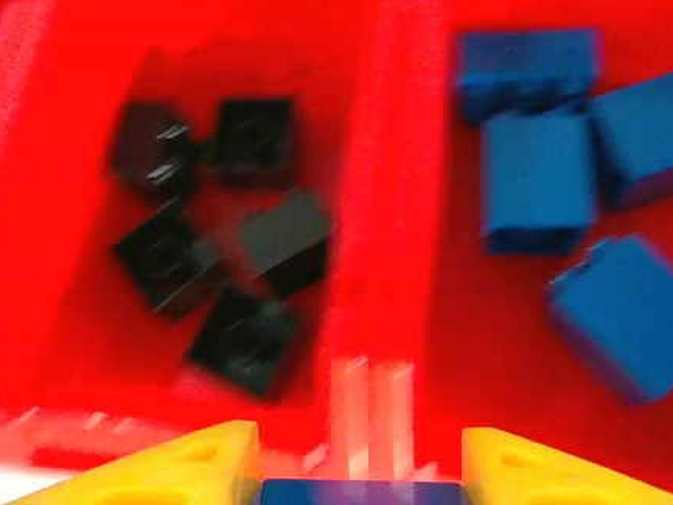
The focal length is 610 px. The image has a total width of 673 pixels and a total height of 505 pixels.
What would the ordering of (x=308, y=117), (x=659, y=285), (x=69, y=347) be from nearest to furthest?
(x=659, y=285), (x=69, y=347), (x=308, y=117)

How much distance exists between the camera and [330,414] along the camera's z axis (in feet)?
0.48

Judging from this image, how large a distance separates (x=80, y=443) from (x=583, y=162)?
0.576 feet

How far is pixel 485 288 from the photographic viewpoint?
0.21m

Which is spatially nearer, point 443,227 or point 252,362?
point 252,362

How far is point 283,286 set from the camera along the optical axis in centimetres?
21.1

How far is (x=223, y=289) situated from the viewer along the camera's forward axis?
207mm

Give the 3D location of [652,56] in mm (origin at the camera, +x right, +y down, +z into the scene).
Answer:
(115, -71, 215)

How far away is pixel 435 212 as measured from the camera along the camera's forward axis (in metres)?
0.15

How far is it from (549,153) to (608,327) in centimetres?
5.7

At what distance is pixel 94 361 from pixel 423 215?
0.14m

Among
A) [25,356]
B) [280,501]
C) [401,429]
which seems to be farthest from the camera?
[25,356]

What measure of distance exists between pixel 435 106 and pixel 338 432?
0.09 meters

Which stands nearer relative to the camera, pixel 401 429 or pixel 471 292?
pixel 401 429

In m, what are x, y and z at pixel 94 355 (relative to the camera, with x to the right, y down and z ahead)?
(-0.088, 0.037, 0.226)

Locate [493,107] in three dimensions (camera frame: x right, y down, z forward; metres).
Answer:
(0.057, -0.053, 0.219)

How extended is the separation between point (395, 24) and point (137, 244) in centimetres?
12.0

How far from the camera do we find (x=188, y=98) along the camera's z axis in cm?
26.0

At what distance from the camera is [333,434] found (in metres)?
0.15

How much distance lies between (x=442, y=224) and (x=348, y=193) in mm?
81

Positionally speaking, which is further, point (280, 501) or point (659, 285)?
point (659, 285)

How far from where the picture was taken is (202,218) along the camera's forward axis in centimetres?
24.1

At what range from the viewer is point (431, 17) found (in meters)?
0.16
